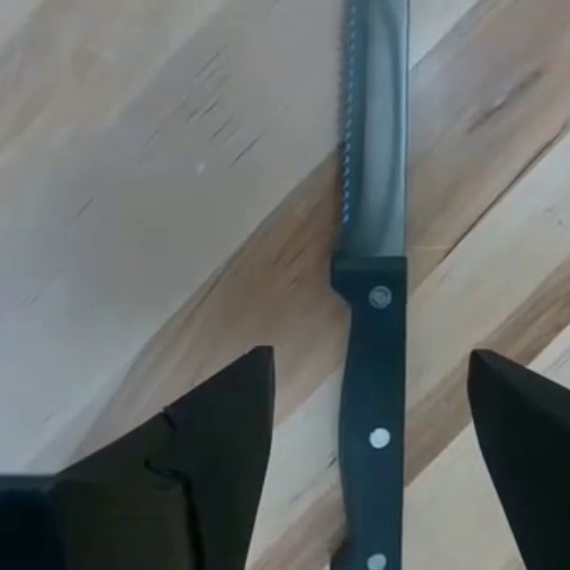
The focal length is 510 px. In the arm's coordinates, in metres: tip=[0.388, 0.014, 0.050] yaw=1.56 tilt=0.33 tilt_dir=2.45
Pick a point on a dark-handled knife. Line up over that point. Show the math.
Dark-handled knife: at (369, 260)
Where the gripper would land: (330, 343)
Gap right in the picture ≈ 0.008 m
Gap up in the picture ≈ 0.024 m
Picture right, in the arm's axes = (cos(yaw), sin(yaw)) = (cos(1.56), sin(1.56)) = (0.011, 1.000)
Picture up, in the arm's axes = (-sin(yaw), cos(yaw)) = (-1.000, 0.011)
Move = gap right * picture right + gap up * picture up = 0.008 * (0.011, 1.000) + 0.024 * (-1.000, 0.011) = (-0.024, 0.008) m
New position = tip + move = (0.388, 0.014) + (-0.024, 0.008) = (0.364, 0.022) m
Length of the move = sqrt((-0.024)^2 + 0.008^2) = 0.025 m
Already lined up (within 0.02 m)? 0.025 >= 0.02, so no
